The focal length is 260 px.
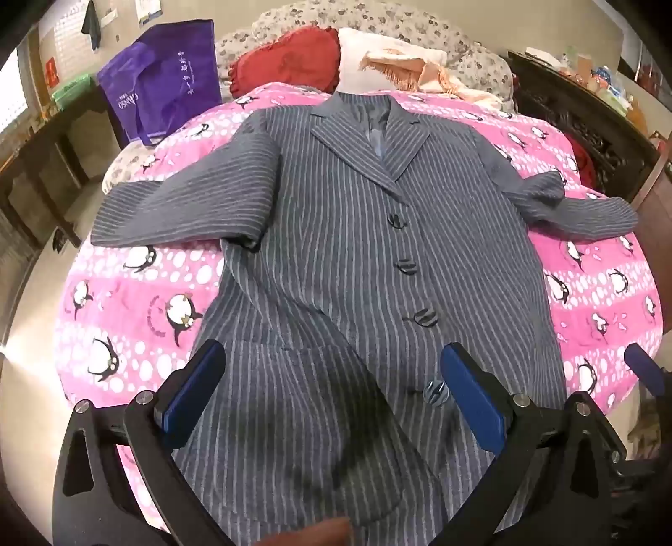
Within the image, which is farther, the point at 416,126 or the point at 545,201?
the point at 416,126

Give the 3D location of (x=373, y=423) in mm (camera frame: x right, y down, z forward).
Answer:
(31, 114, 174)

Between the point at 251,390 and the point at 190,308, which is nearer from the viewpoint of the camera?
the point at 251,390

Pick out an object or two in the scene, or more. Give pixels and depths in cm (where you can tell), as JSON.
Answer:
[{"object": "big gray striped coat", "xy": [336, 235], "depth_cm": 28.4}, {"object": "pink penguin blanket", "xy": [601, 294]}, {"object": "peach scarf", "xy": [420, 72], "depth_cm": 58.7}, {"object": "white pillow", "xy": [357, 59], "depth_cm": 63.8}, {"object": "red pillow", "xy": [290, 59], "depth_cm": 65.1}, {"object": "purple bag", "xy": [164, 84], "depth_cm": 41.9}]

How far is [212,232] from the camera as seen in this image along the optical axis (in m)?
0.250

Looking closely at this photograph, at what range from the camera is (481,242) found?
0.277 meters

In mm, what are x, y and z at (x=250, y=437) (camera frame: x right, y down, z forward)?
(-67, 132, 173)

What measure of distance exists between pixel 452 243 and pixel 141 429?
0.314m

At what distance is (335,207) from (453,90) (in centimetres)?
68.4

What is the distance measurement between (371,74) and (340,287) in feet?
2.582

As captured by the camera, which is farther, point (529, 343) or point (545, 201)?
point (545, 201)

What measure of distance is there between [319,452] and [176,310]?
0.652 feet

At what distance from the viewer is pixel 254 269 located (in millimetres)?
248

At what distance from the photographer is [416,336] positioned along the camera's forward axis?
0.202m

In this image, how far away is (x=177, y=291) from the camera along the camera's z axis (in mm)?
250

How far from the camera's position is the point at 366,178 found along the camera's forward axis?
1.071ft

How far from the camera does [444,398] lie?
0.576 ft

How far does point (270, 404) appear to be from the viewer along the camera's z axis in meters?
0.187
